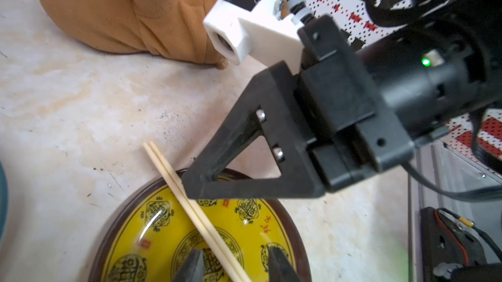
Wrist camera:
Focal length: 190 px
**Question:** Range to the disposable chopsticks located at <212, 239>? Give it in mm. Digits only.
**Answer:** 138

**Question:** From the tips of the fingers, how far is it to the glossy yellow plate located at <162, 241>? Give it in mm. Digits only.
**Answer:** 74

**Question:** Is the disposable chopsticks located at <212, 239> right of the gripper or left of it?
**Answer:** left

